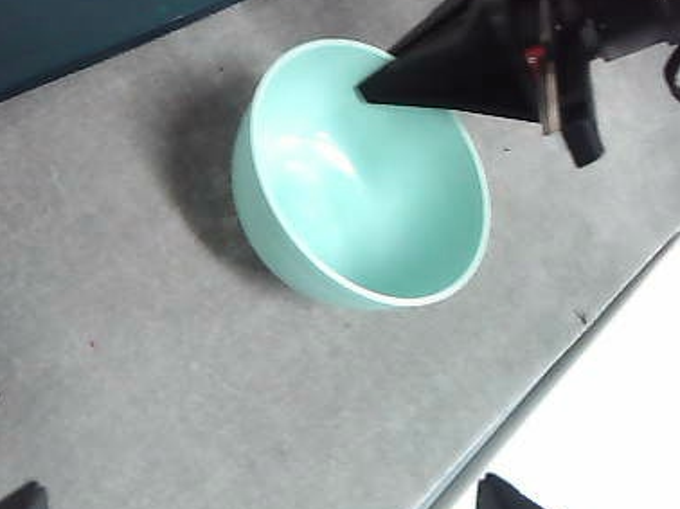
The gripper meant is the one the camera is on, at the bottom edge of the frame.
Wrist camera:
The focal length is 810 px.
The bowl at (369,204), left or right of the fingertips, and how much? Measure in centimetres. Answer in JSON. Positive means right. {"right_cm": 5.1}
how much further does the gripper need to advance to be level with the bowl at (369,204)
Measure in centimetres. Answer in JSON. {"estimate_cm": 29.0}
